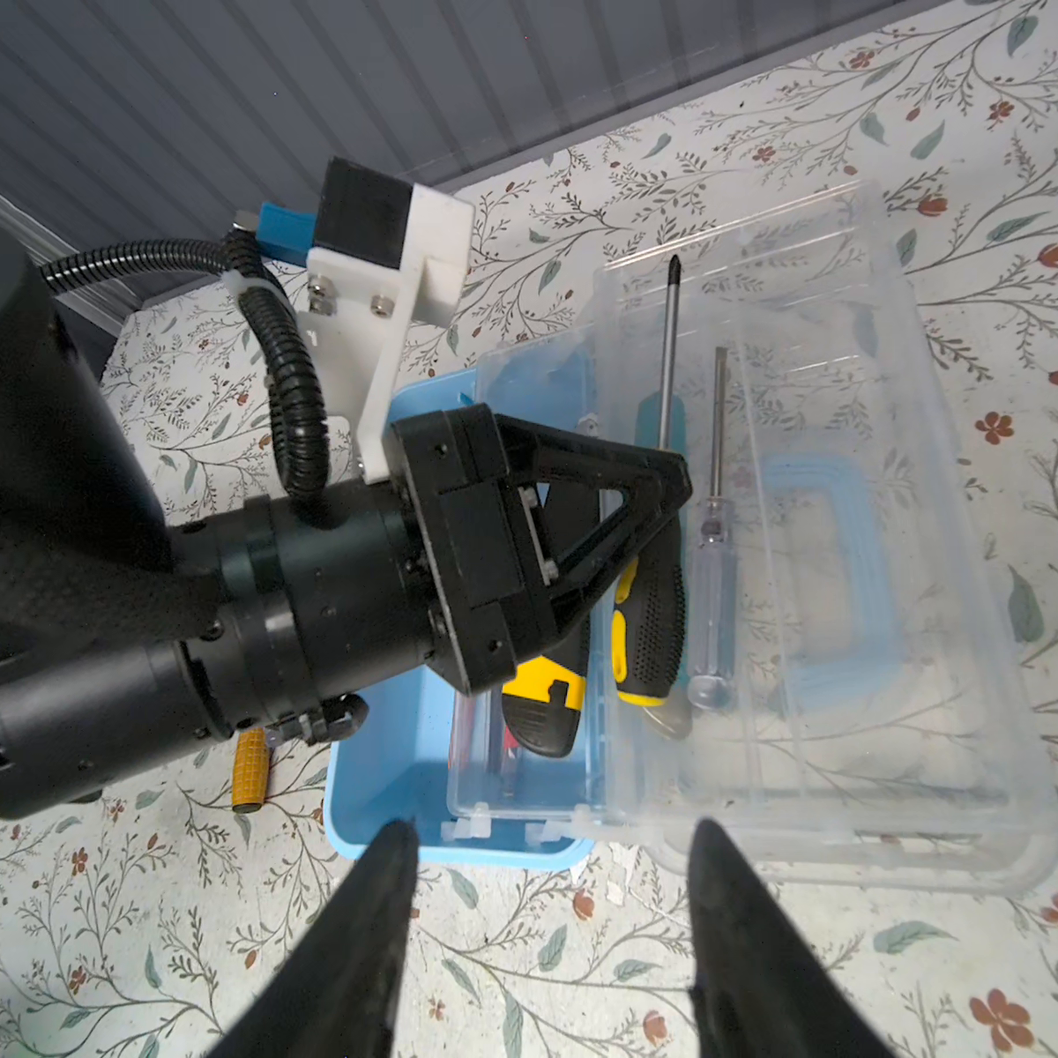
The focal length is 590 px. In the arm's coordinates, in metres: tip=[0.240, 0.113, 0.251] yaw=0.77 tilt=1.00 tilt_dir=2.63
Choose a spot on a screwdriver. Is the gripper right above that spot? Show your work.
Screwdriver: at (714, 560)
Going straight down, the gripper lands at: (746, 839)
Gap right in the image ≈ 0.018 m (measured parallel to the ground, though from here the point appears left of the landing spot)
Gap up in the image ≈ 0.089 m
Image right, in the arm's axes = (cos(yaw), sin(yaw)) = (cos(0.77), sin(0.77)) = (0.718, 0.696)
Image up, in the arm's axes = (-sin(yaw), cos(yaw)) = (-0.696, 0.718)
Move = gap right × image right + gap up × image up = 0.018 × (0.718, 0.696) + 0.089 × (-0.696, 0.718) = (-0.049, 0.076) m
Goal = tip + move = (0.240, 0.113) + (-0.049, 0.076) = (0.191, 0.189) m
Distance to move = √((-0.049)² + 0.076²) = 0.090 m
Lined up (within 0.02 m)? 0.090 ≥ 0.02, so no
